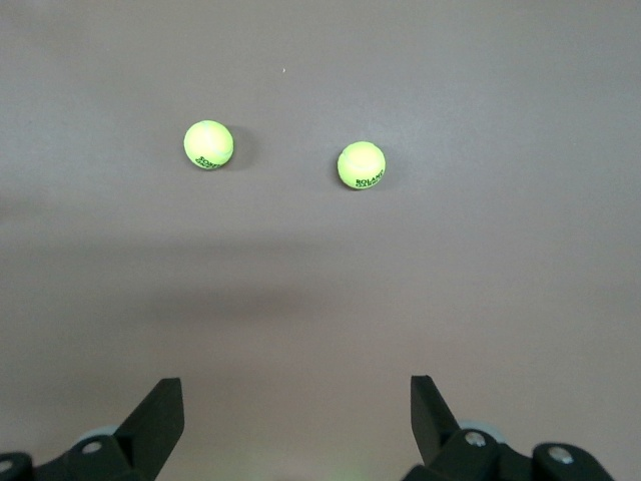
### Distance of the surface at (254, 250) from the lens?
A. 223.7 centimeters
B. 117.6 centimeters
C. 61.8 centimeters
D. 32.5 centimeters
C.

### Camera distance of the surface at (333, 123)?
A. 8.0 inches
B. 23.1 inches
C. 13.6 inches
B.

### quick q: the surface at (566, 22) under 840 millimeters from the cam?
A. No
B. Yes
B.

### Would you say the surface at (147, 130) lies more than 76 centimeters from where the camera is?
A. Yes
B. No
B.

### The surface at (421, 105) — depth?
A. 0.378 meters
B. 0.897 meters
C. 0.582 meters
C.

